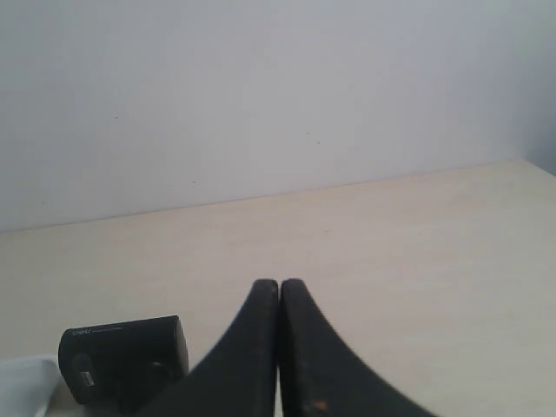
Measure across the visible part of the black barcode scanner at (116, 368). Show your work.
True span ≈ 9.5 cm
Endpoints: (63, 375), (187, 360)
Span in the image = √((187 − 63)² + (375 − 360)²) = 125 px
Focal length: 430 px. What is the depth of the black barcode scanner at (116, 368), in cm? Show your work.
Depth = focal length × true span / span in the image = 430 × 9.5 / 125 = 32.7 cm
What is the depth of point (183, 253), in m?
0.57
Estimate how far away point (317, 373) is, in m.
0.07
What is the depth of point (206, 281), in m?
0.51
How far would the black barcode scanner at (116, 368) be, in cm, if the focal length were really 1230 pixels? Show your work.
Depth = focal length × true span / span in the image = 1230 × 9.5 / 125 = 93.5 cm
